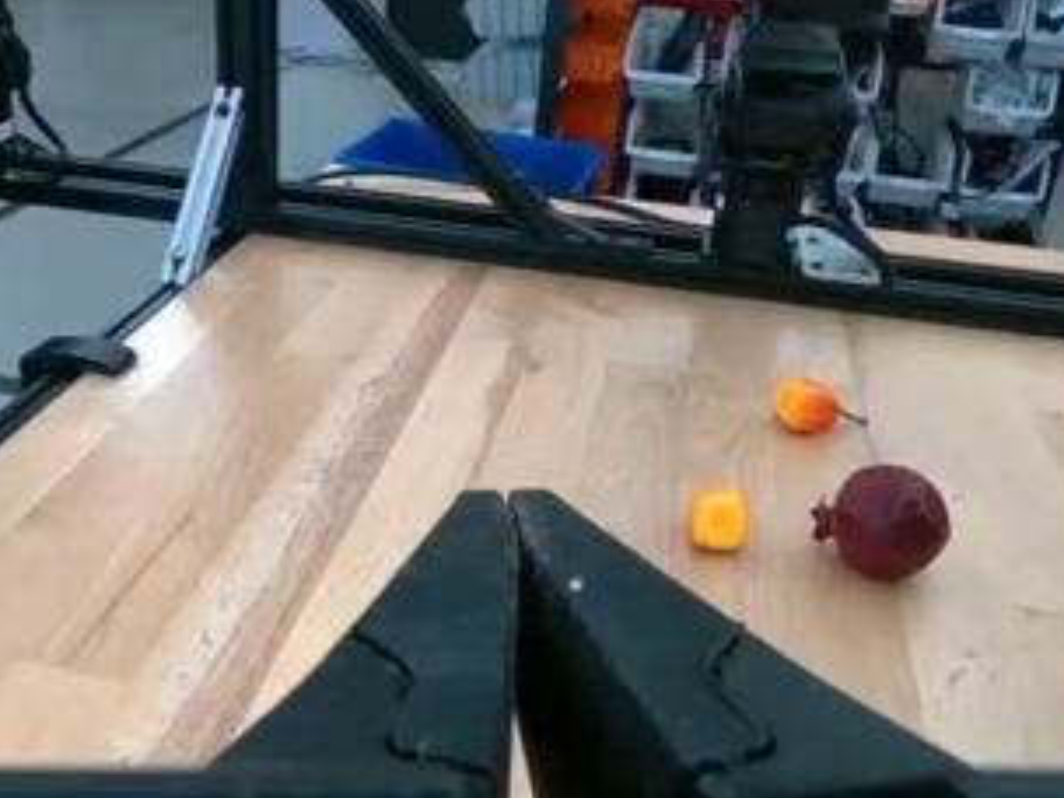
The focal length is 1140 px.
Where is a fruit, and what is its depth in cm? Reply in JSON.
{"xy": [887, 523], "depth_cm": 47.4}
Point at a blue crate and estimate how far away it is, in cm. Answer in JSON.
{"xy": [561, 155], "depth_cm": 261.4}
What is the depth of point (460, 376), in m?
0.65
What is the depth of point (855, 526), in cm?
48.1
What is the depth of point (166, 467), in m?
0.55
